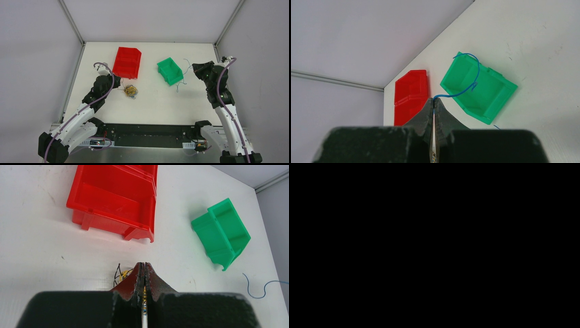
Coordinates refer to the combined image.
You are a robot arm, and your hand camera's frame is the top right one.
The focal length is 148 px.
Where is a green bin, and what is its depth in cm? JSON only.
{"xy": [482, 92], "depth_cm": 43.4}
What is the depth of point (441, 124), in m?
0.081
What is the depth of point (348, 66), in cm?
80.0
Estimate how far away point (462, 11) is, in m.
0.598
